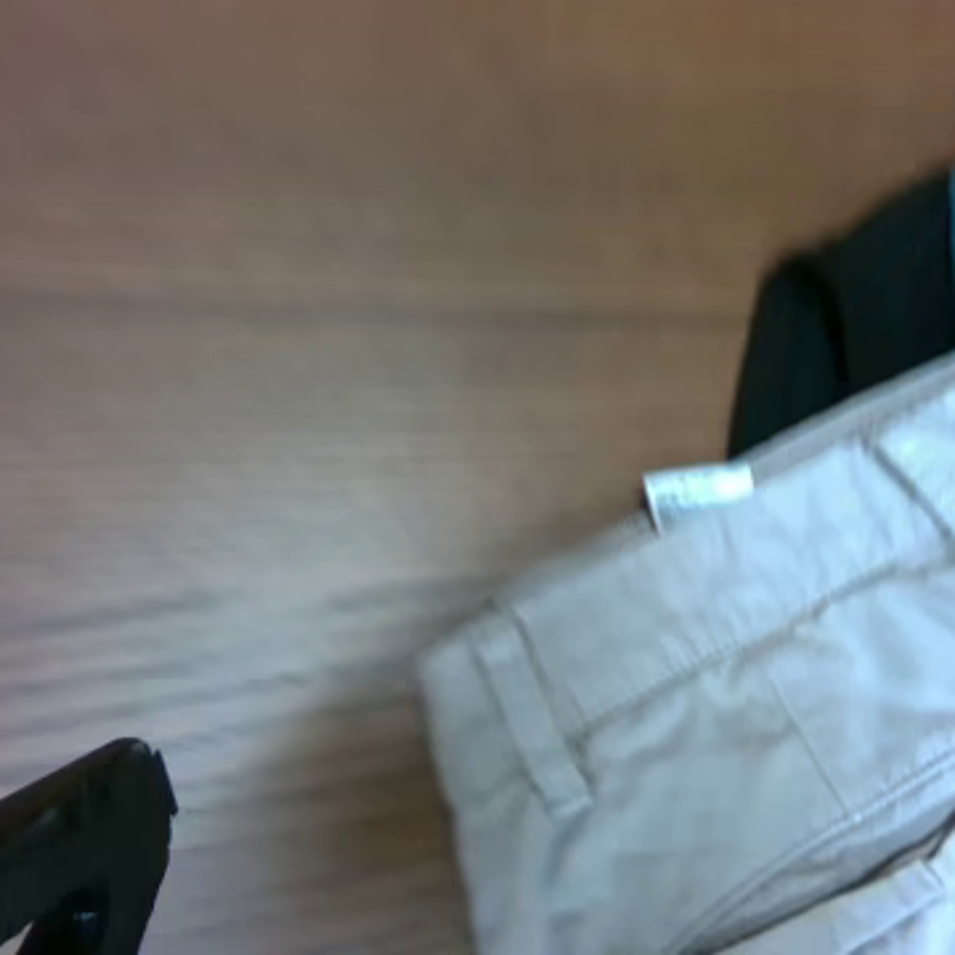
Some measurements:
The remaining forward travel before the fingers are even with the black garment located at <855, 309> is 9in.
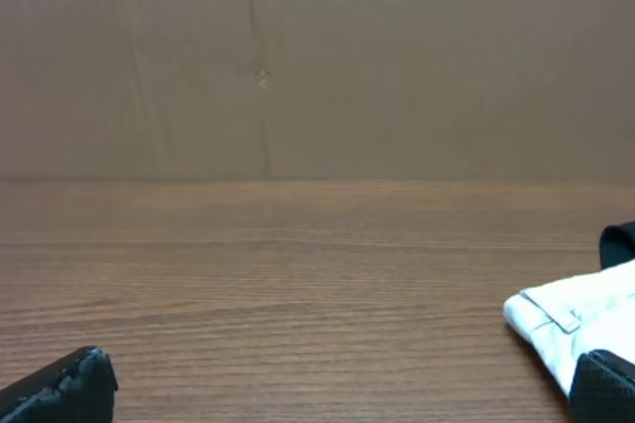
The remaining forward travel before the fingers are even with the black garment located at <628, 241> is 13in.
